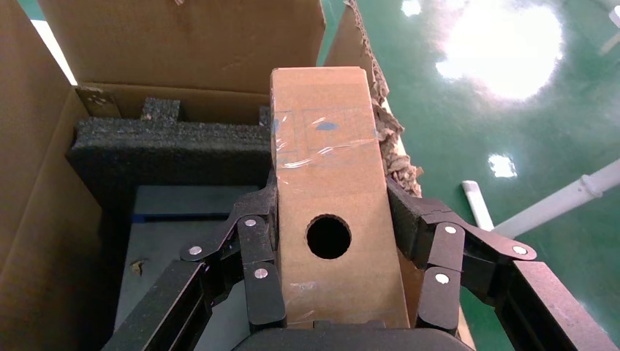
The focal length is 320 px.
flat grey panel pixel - (187,211)
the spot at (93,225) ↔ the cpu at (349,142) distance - No cpu in view
